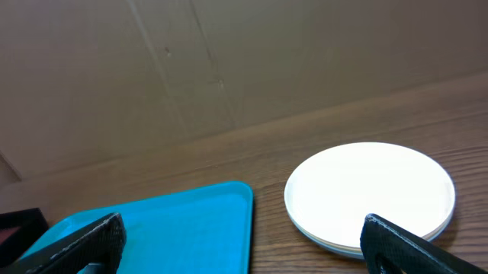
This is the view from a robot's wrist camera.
side-to-side offset of the plates at x=369, y=189 from fingertips
Report lengths in millimetres. Return JSON. Use signs: + is left. Answer: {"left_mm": -165}
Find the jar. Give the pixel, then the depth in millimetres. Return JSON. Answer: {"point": null, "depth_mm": null}
What depth would a depth sensor at the camera report for the tray at x=191, y=221? Report lengths in millimetres. Return JSON. Answer: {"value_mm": 385}
